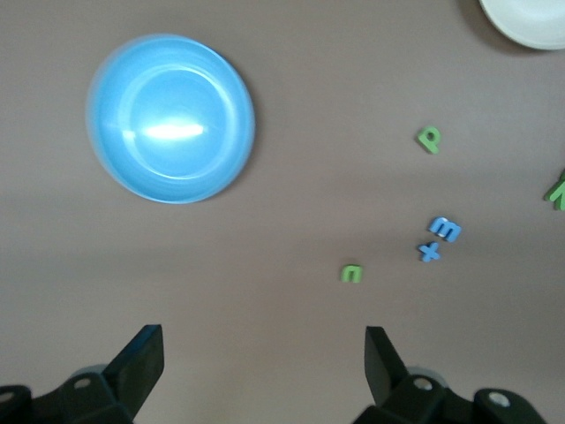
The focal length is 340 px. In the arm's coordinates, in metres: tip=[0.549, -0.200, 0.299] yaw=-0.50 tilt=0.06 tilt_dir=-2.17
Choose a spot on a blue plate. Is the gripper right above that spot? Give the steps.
Blue plate: at (170, 119)
Where the gripper would land: (279, 228)
Gap right in the image ≈ -0.135 m
Gap up in the image ≈ 0.145 m
Image right, in the arm's axes = (cos(yaw), sin(yaw)) = (cos(-0.50), sin(-0.50)) = (0.878, -0.479)
Image up, in the arm's axes = (-sin(yaw), cos(yaw)) = (0.479, 0.878)
Move = gap right × image right + gap up × image up = -0.135 × (0.878, -0.479) + 0.145 × (0.479, 0.878) = (-0.049, 0.192) m
Target = tip + move = (0.549, -0.200) + (-0.049, 0.192) = (0.500, -0.008) m
Length of the move = √((-0.049)² + 0.192²) = 0.198 m
Lined up (within 0.02 m)? 0.198 ≥ 0.02, so no
